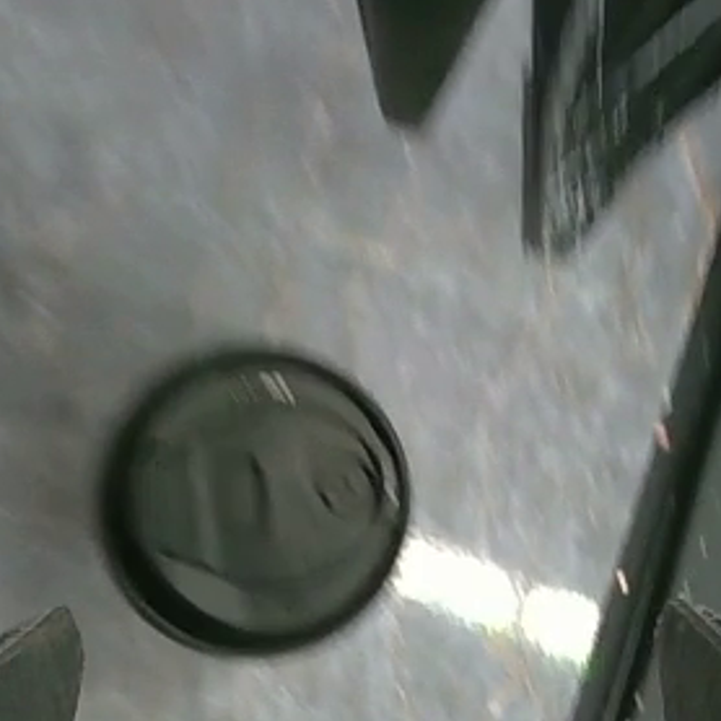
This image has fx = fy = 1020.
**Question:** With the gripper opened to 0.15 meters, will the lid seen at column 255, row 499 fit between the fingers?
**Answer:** yes

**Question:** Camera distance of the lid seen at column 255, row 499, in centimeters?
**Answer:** 27.1 centimeters

